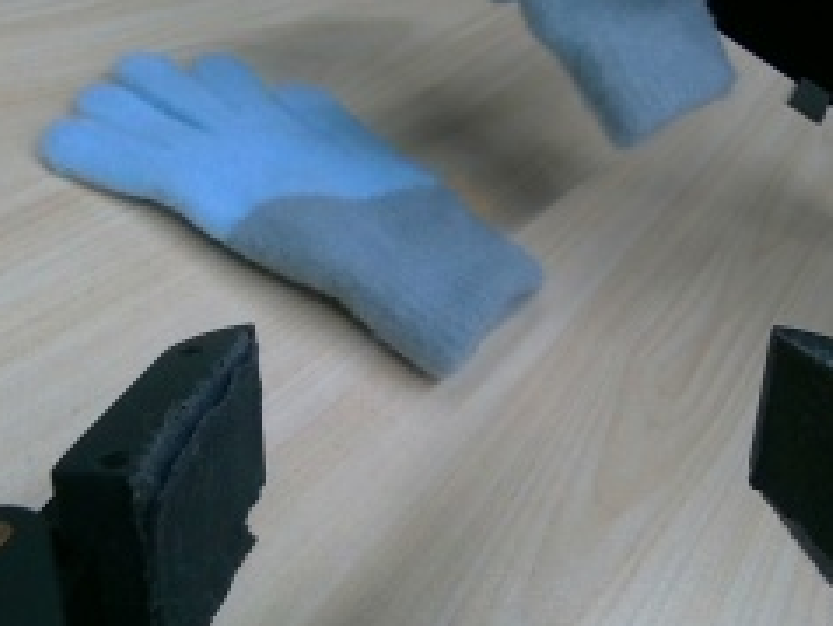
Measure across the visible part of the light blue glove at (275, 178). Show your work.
Actual size ≈ 13.0 cm
Edge pixels: (104, 85), (513, 307)
Apparent size = √((513 - 104)² + (307 - 85)²) = 465 px
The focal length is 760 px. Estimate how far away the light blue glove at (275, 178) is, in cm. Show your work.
Depth = focal length · actual size / apparent size = 760 · 13.0 / 465 = 21.2 cm
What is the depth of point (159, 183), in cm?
19.2
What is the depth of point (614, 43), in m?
0.192
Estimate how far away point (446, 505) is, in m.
0.171
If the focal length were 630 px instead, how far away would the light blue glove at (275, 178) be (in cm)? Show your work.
Depth = focal length · actual size / apparent size = 630 · 13.0 / 465 = 17.6 cm
